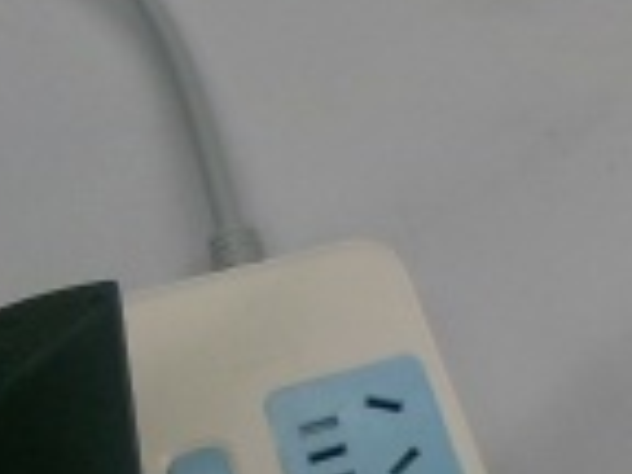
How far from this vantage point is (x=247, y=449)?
0.20 metres

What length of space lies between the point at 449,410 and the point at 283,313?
1.71 inches

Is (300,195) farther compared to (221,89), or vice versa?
(221,89)

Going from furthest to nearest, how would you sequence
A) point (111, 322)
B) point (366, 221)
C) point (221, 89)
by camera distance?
point (221, 89), point (366, 221), point (111, 322)

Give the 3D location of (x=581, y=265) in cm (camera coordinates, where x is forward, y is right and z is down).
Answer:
(25.4, 7.3, 0.8)

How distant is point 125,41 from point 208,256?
0.270ft

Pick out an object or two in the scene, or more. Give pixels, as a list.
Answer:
- cable [155,24]

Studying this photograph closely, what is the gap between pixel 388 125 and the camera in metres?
0.28

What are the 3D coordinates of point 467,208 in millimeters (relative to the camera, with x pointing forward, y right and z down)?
(266, 43, -8)

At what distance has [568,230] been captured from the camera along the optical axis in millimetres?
261

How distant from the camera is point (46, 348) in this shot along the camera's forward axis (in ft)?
0.26

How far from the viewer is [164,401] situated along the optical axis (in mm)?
208

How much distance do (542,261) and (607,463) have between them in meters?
0.06

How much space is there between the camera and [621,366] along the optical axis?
0.777ft

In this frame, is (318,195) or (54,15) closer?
(318,195)

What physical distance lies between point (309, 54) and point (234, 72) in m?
0.02

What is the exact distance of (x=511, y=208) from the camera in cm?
26.6

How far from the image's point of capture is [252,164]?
27.8cm
